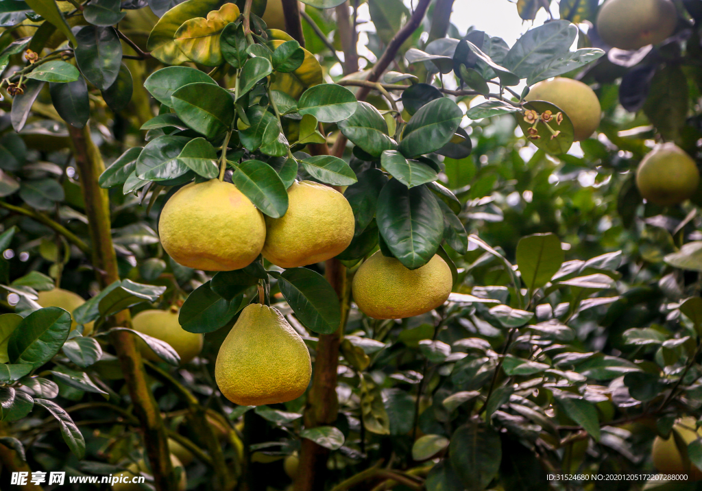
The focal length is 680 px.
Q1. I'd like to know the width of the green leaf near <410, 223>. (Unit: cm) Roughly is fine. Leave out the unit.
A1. 10

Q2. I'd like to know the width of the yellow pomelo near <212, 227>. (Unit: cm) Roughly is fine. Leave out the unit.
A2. 13

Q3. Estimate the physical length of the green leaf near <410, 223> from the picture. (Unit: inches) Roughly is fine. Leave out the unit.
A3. 5

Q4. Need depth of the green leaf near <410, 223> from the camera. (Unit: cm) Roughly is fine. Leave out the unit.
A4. 102

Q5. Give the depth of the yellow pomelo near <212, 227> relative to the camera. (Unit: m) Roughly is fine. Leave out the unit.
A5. 0.85

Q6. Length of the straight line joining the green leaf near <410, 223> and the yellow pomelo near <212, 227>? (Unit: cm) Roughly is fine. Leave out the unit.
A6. 31

